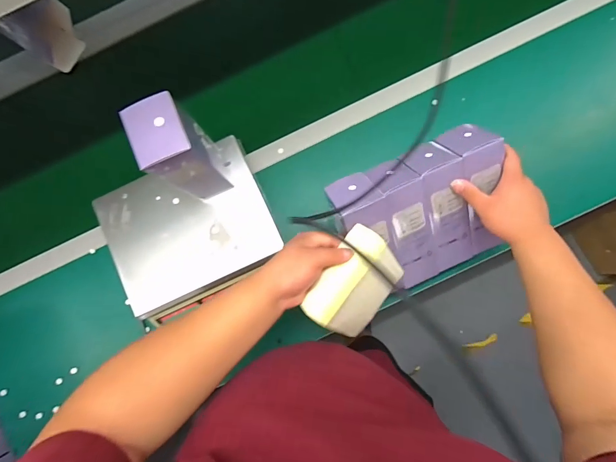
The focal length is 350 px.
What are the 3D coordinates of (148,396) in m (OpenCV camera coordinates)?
(-0.159, 0.165, 0.351)

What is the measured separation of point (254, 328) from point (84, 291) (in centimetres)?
49.8

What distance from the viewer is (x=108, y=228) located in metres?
0.607

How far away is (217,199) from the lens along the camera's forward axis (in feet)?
1.973

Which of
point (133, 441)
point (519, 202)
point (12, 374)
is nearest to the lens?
point (133, 441)

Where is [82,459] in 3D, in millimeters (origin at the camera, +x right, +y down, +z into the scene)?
(-190, 193, 297)

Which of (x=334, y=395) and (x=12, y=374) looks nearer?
(x=334, y=395)

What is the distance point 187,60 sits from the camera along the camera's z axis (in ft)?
2.542

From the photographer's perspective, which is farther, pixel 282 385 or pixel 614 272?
pixel 614 272

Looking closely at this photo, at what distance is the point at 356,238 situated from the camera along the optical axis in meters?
0.457

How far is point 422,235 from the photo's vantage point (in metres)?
0.542

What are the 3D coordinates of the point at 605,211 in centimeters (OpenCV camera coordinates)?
(91.4, -6.0, 107.9)

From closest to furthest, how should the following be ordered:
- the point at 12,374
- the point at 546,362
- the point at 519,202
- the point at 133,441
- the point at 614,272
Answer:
the point at 133,441 < the point at 546,362 < the point at 519,202 < the point at 12,374 < the point at 614,272

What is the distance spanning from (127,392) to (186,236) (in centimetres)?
29.3

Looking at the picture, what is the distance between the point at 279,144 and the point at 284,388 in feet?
1.542

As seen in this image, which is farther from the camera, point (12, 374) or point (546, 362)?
point (12, 374)

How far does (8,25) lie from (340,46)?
676 mm

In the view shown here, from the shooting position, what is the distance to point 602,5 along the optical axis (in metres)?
0.669

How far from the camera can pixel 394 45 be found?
29.04 inches

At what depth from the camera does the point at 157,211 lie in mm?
603

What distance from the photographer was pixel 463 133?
1.724ft

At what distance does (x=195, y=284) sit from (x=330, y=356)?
0.262m

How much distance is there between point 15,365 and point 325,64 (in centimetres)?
87.9
